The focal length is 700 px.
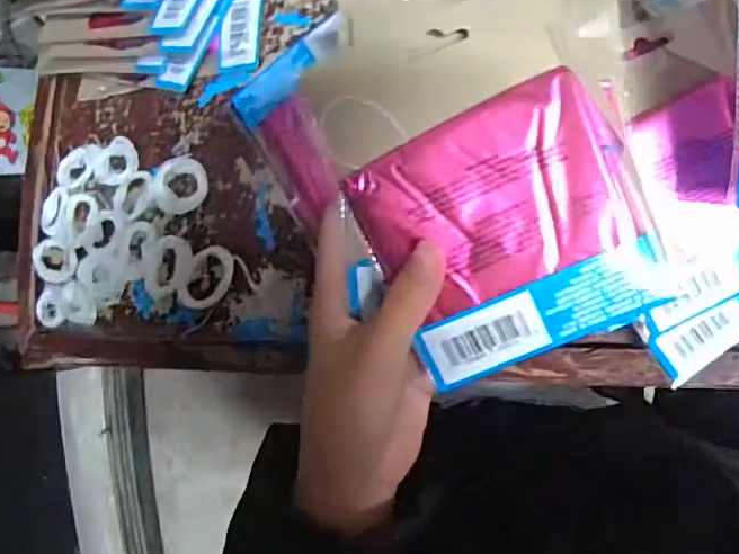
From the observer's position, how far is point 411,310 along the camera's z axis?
0.285 metres

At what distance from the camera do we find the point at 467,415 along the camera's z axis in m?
0.526

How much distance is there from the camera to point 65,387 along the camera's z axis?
1.146 metres

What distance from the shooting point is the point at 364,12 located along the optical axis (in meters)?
0.293

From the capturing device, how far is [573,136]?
271mm

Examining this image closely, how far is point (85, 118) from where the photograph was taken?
495 mm

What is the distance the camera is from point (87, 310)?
0.475 metres

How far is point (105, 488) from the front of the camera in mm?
1190

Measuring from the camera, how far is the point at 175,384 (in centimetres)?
129.3
